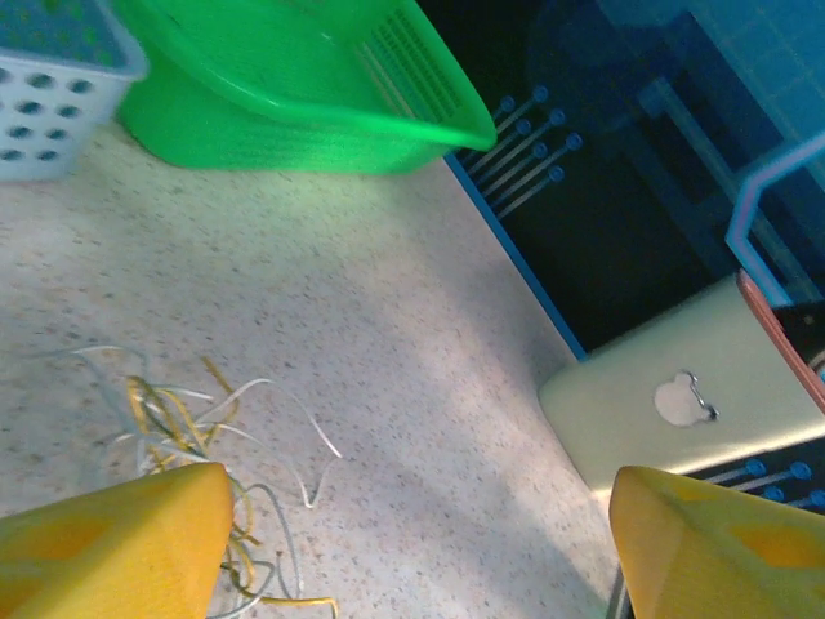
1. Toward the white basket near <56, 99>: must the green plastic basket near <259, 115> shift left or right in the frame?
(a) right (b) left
b
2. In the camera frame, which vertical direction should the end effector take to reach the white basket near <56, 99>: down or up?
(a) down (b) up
b
